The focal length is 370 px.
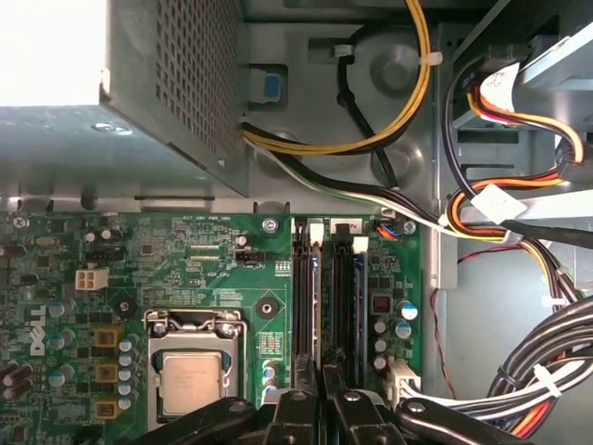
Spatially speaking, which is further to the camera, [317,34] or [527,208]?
[317,34]

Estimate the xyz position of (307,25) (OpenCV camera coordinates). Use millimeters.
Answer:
(7, -113, 204)

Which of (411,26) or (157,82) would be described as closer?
(157,82)

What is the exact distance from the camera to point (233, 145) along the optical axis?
0.157m

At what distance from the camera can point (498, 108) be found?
138 mm

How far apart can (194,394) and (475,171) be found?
7.43 inches

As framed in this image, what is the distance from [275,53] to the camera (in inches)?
8.04

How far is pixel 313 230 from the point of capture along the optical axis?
17.2 cm

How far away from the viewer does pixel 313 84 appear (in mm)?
203

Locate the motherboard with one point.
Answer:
(204, 269)

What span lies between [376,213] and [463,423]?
12.0 centimetres

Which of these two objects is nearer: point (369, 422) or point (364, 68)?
point (369, 422)

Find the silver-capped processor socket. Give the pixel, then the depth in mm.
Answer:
[191,380], 186 mm

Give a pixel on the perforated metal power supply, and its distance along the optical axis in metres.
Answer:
(168,93), 0.077 metres

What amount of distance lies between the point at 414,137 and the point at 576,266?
0.098m

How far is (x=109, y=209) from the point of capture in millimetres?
197

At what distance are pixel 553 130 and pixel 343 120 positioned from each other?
104 millimetres

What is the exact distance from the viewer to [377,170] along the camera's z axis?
0.659 feet

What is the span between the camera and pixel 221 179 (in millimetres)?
134

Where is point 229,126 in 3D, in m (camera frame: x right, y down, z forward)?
(-0.026, -0.040, 0.147)
